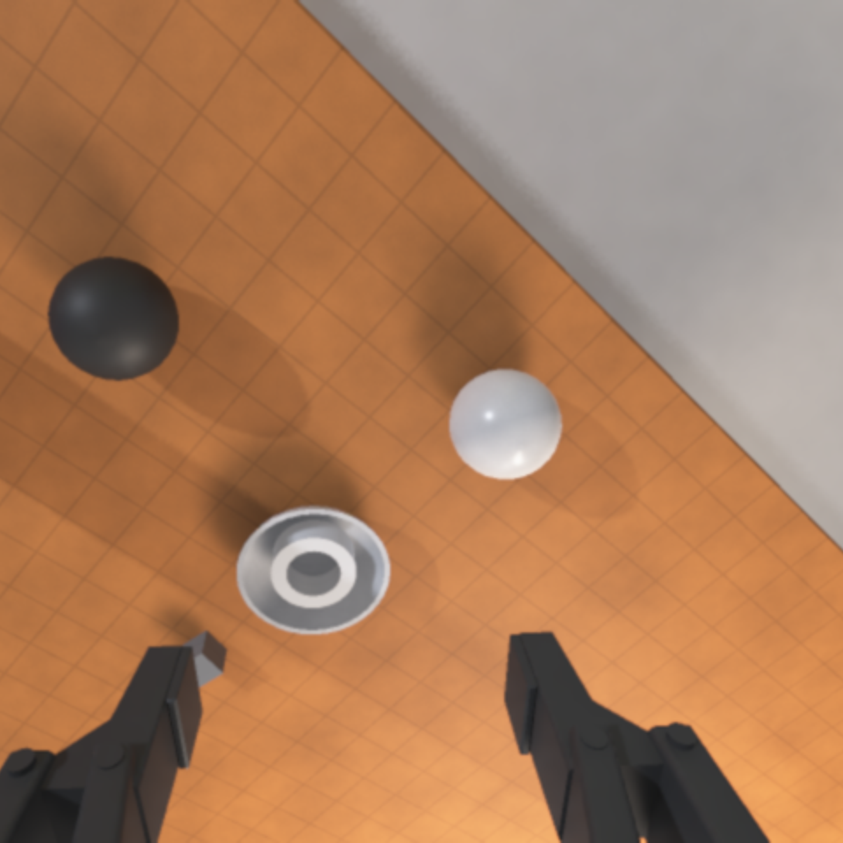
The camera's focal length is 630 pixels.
Operator: Move the jaws to point at the ball at (113,318): how far each way?
Robot: Move the gripper 9.9 cm to the left and 4.0 cm up.
Operator: If I wanted my jaws lined up with the roll of tape at (313,585), how far would I slide sideways?
Robot: 2.1 cm to the left.
Operator: Lateral offset direction of the ball at (504,424) relative to the TCP: left or right?
Robot: Right, no doubt.
Operator: Along the viewing direction, how far away is the bowl at (313,566)?
Robot: It's 38.6 cm away.
Operator: Tool tip moves 40 cm along its heading. Still short of the roll of tape at (313,585) afterwards?
Robot: No
Operator: How far must the end effector move forward until its tips are level with the ball at (113,318)?
Robot: Something like 15.9 cm.
Operator: Work out how far the gripper fingertips are from the cube at (208,657).
Robot: Roughly 28.3 cm.
